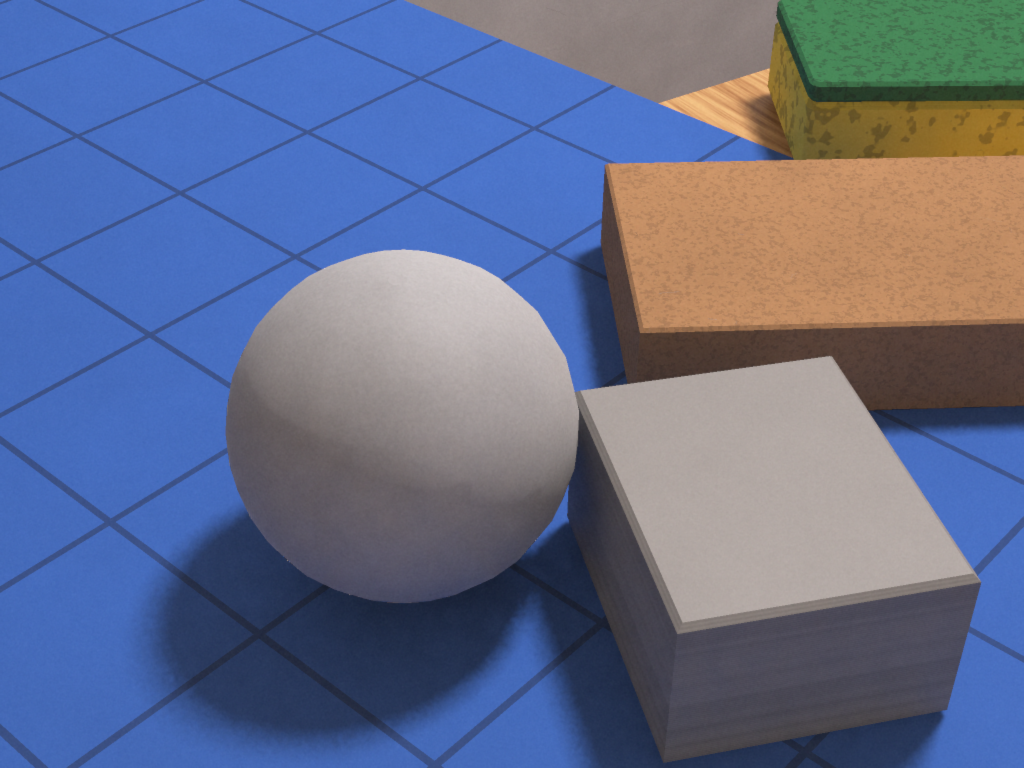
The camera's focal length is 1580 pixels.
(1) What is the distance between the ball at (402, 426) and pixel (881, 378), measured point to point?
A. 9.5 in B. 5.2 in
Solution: B.
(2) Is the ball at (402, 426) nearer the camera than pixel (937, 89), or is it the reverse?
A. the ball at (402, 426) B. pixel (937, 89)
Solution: A.
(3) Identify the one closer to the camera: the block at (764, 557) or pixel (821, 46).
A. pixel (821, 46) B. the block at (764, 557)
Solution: B.
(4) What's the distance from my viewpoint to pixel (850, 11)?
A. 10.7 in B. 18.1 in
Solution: B.
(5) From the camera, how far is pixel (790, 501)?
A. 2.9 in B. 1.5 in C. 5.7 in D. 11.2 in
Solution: D.
